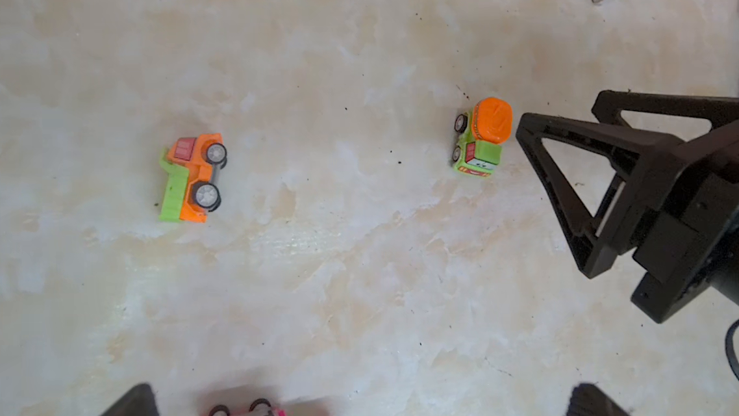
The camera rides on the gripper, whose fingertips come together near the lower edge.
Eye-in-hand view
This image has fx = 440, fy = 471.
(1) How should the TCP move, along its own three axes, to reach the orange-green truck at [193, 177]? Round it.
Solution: Left 9 centimetres, down 3 centimetres and forward 15 centimetres
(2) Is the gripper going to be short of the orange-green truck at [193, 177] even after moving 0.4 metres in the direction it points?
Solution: No
